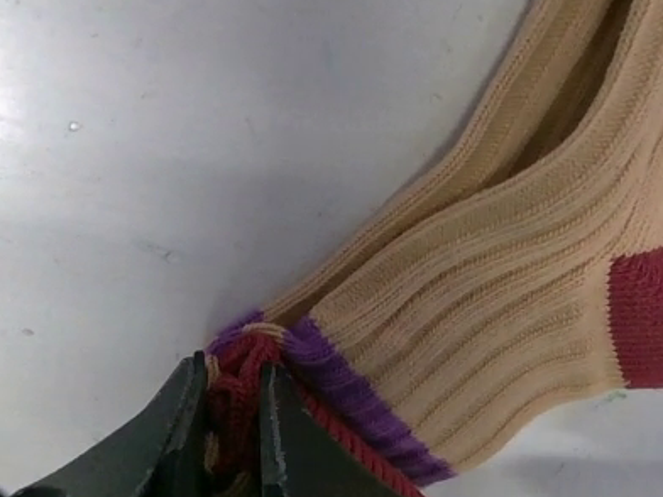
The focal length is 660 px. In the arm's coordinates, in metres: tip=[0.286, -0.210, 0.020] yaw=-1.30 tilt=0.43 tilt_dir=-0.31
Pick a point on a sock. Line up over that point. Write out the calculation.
Sock: at (580, 276)
Going straight down, the gripper lands at: (238, 375)
Error right in the picture ≈ 0.081 m
Error up in the picture ≈ 0.018 m
Picture right, in the arm's axes = (cos(yaw), sin(yaw)) = (cos(-1.30), sin(-1.30)) = (0.267, -0.964)
Picture up, in the arm's axes = (-sin(yaw), cos(yaw)) = (0.964, 0.267)
Move = error right · picture right + error up · picture up = 0.081 · (0.267, -0.964) + 0.018 · (0.964, 0.267) = (0.039, -0.073) m
Goal = tip + move = (0.286, -0.210) + (0.039, -0.073) = (0.325, -0.283) m
Length of the move = √(0.039² + (-0.073)²) = 0.083 m
Lined up to begin with (within 0.02 m)? 0.083 ≥ 0.02, so no
